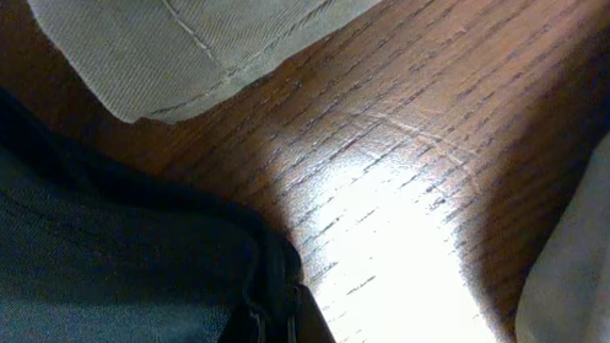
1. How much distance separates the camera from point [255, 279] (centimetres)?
8.6 centimetres
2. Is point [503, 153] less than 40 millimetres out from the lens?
No
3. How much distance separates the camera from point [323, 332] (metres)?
0.072 metres
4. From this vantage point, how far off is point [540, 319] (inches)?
3.4 inches
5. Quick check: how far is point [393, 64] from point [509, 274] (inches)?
2.3 inches
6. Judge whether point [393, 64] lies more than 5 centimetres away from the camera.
Yes
